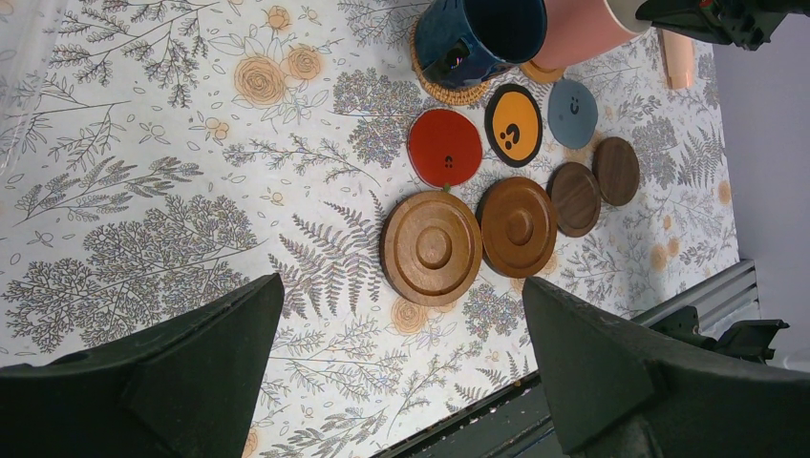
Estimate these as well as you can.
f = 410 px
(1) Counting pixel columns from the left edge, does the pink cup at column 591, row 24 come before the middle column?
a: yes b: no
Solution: b
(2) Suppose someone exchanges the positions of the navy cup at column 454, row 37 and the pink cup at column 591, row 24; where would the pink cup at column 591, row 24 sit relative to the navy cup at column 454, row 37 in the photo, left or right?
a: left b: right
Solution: a
